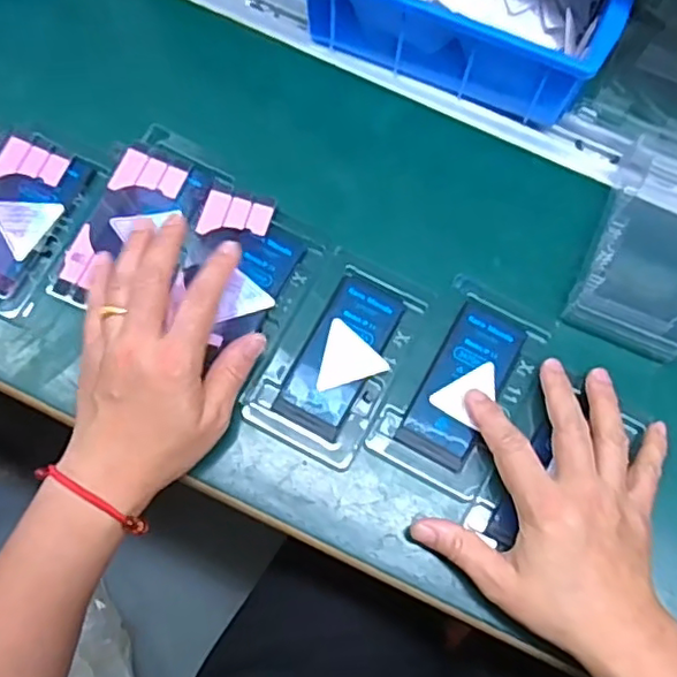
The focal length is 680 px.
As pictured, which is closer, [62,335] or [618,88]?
[62,335]

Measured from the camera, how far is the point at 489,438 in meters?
0.386

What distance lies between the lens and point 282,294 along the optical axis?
432mm

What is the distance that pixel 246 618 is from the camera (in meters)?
0.555

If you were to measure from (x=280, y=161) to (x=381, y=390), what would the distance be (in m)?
0.171

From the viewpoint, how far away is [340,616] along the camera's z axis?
51.1 centimetres

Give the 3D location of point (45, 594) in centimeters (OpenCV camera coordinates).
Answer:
(-15.7, 13.7, 34.6)

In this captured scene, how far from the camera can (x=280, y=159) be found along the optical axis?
0.467 m

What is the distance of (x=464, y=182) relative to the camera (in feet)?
1.531

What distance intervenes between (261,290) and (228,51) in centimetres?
18.7

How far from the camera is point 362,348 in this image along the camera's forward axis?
0.421 meters

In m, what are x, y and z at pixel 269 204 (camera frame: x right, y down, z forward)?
(-0.045, -0.085, 0.451)

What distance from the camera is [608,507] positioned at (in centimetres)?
36.2

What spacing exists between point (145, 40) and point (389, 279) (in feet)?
0.818

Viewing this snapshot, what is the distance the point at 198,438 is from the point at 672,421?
0.955ft

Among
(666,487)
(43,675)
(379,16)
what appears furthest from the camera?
(379,16)

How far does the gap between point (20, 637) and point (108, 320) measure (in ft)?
0.575

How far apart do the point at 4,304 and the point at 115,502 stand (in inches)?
6.18

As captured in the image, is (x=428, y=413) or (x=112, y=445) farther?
(x=428, y=413)

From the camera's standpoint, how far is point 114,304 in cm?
38.1

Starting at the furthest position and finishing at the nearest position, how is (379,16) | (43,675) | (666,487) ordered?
(379,16)
(666,487)
(43,675)

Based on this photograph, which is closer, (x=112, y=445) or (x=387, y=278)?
(x=112, y=445)

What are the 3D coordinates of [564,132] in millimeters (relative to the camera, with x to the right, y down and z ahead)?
(156, -139, 487)
